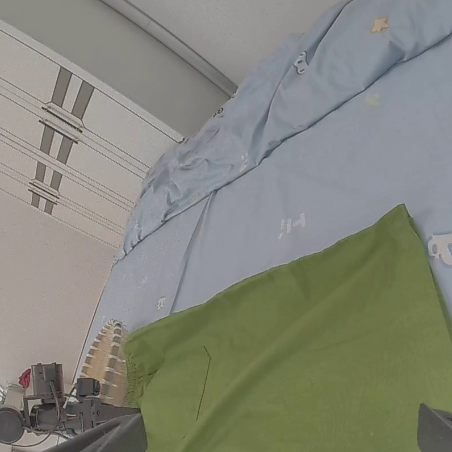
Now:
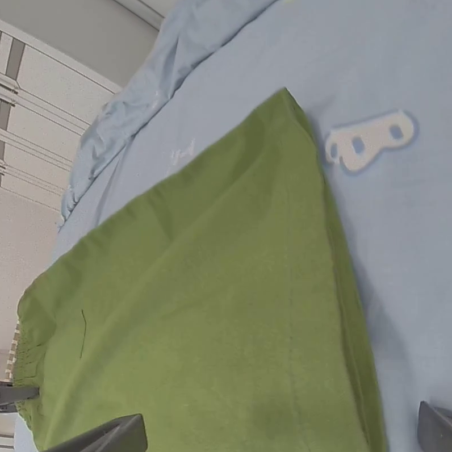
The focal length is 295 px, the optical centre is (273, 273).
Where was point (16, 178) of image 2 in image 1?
[69, 209]
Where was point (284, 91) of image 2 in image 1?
[402, 205]
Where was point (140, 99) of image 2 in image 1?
[224, 159]
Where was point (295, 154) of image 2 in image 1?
[409, 248]
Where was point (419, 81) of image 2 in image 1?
out of view
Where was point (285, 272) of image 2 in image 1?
[413, 325]
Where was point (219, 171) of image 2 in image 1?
[353, 253]
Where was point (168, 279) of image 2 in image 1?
[318, 325]
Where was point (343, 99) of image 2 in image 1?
[437, 211]
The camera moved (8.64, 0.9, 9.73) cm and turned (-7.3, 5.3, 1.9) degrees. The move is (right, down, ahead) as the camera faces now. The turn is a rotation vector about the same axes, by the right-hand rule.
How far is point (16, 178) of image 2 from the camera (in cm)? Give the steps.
Same point in image 1: (69, 209)
Lens distortion: too large to triangulate
Estimated depth ≈ 161.6 cm
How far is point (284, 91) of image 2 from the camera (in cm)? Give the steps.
Same point in image 1: (402, 205)
Lens distortion: too large to triangulate
Estimated depth ≈ 15.9 cm
